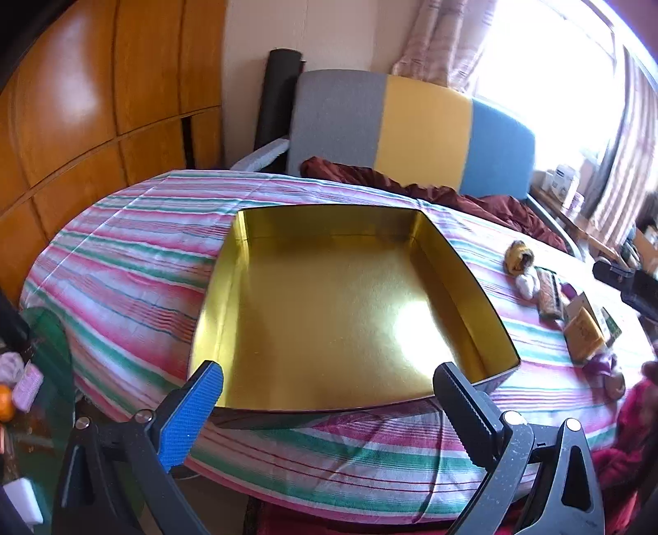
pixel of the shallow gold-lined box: (329,312)
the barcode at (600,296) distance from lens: no barcode in view
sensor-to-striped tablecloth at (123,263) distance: 30.4 centimeters
